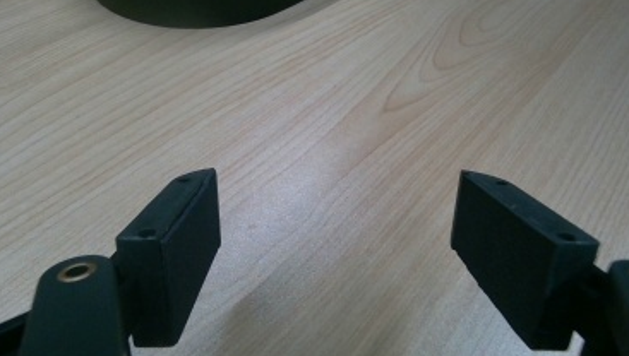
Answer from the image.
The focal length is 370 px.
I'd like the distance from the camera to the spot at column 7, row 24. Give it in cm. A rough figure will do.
About 19 cm.
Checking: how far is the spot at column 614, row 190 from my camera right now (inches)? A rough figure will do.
Estimated at 6 in.
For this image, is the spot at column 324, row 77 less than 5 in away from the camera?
no
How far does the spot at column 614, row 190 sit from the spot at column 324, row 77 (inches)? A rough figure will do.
Straight line: 5 in.
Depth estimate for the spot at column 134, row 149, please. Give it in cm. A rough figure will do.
Roughly 15 cm.
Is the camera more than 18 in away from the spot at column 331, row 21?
no
